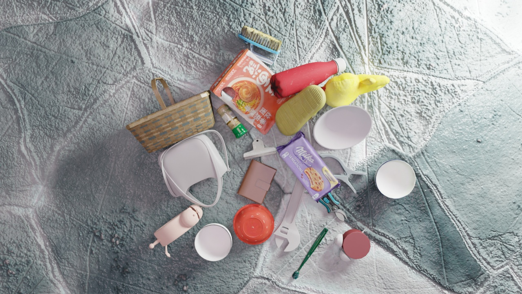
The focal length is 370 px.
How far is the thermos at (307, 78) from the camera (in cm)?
110.7
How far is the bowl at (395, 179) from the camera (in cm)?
113.3
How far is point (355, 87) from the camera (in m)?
1.045
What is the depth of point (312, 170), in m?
1.095
